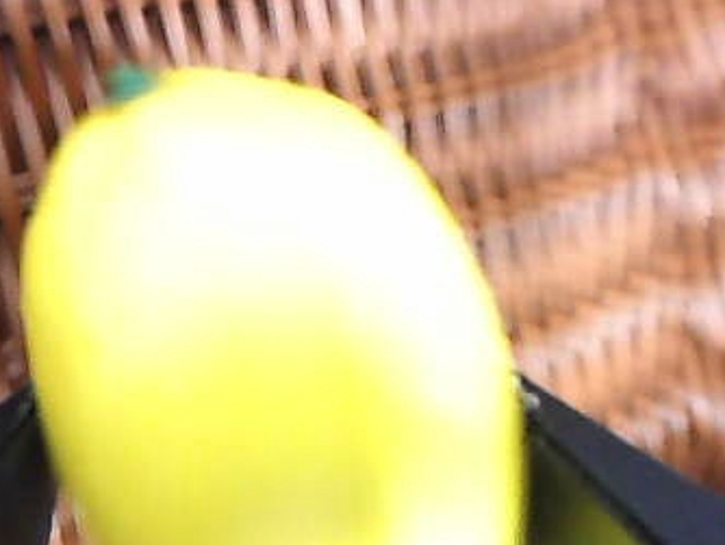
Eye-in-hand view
### Work out how far point [387, 105] is from the camera's viewpoint. (Unit: mm)
156 mm

### Work out how far the basket near [656, 7] is from the camera's viewpoint. (Unit: mm)
165 mm

### Work out how far the lemon near [274, 378] is from the camera's viewpoint. (Unit: mm)
95 mm

### Work out how far point [24, 87] is from the camera's viewpoint. (Unit: mm)
140 mm

### Work out how far point [281, 129] is from the camera's viewpoint. (Unit: mm)
103 mm

